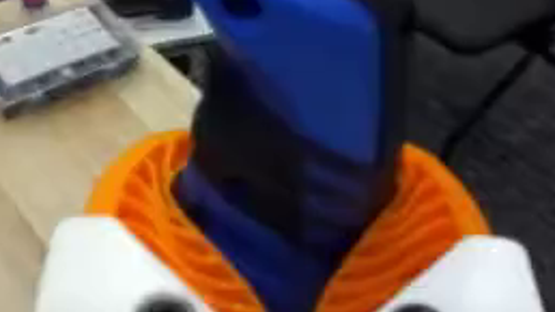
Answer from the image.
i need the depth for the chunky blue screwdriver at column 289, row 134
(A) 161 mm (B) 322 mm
A
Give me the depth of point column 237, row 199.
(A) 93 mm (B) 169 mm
B
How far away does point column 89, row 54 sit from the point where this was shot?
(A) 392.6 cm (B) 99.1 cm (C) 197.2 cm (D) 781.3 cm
B
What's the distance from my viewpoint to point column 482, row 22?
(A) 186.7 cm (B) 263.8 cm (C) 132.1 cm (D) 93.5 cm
A
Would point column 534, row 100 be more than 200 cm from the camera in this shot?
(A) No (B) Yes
B
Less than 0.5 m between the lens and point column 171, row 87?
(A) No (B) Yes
A
